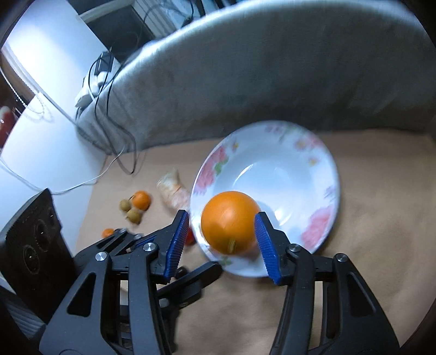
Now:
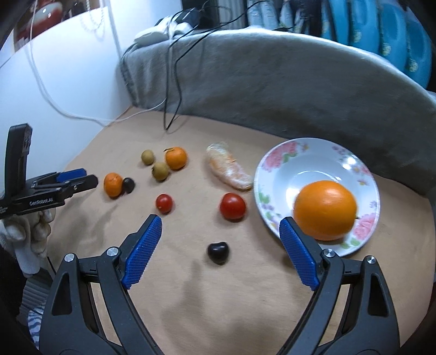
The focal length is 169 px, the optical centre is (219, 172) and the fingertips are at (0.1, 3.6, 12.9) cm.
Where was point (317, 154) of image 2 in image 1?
[253, 146]
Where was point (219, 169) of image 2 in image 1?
[166, 203]
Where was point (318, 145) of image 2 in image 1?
[249, 135]
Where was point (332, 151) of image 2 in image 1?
[267, 134]
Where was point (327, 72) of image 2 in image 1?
[216, 56]
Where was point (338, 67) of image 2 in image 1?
[224, 44]
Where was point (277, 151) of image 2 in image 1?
[207, 166]
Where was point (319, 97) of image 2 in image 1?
[227, 86]
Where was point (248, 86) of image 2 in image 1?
[166, 110]
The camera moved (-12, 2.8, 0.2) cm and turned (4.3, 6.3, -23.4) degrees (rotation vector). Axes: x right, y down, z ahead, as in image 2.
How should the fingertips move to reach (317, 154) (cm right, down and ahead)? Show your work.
In image 1: (253, 146)
Lens distortion: too large to triangulate
Depth by eye: about 22.5 cm
Right of the camera: about 15.1 cm
Down from the camera: about -2.7 cm
Offset = (right, down, depth) - fingertips = (15.1, -2.7, 22.5) - (0.1, 3.6, 12.9) = (15.0, -6.3, 9.6) cm
Is that point where the fingertips would close? no
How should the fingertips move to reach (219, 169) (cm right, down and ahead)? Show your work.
In image 1: (166, 203)
Lens distortion: small
Corrected for the turn = (166, 203) rotated by (-4.3, -6.3, 23.4) degrees = (133, 189)
Parallax in x = 133 - 219 = -86 px
Pixels from centre = 133 - 219 = -86 px
Depth = (focal length * move right - pixels from centre * move ahead) / parallax = (169 * (-12) - (-86) * 0.2) / (-86) = (-2028 - (-17.2)) / (-86) = -2010.8 / (-86) = 23.4 cm
Right of the camera = (x - centre x) * depth / focal length = (219 - 219) * 23.4 / 169 = 0.0 cm
Down from the camera = (y - centre y) * depth / focal length = (169 - 172) * 23.4 / 169 = -0.4 cm
Offset = (right, down, depth) - fingertips = (0.0, -0.4, 23.4) - (0.1, 3.6, 12.9) = (-0.1, -4.0, 10.5) cm
Is that point where the fingertips would close? no
